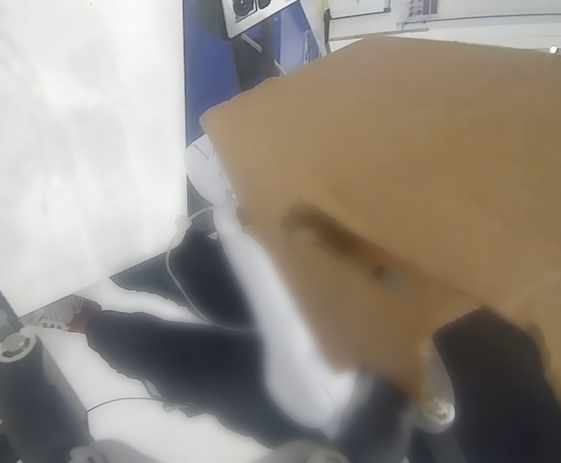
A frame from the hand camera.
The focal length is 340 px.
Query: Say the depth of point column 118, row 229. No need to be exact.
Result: 44 centimeters.
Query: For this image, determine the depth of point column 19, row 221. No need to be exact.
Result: 29 centimeters.
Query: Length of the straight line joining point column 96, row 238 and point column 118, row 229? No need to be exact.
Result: 5 centimeters.
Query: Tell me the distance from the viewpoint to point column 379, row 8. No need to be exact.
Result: 550 centimeters.
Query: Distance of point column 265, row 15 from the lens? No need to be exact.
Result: 22 centimeters.
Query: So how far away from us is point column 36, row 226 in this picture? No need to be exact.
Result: 31 centimeters.
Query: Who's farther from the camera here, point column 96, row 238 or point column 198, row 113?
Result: Point column 198, row 113.
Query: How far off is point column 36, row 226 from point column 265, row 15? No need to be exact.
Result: 29 centimeters.
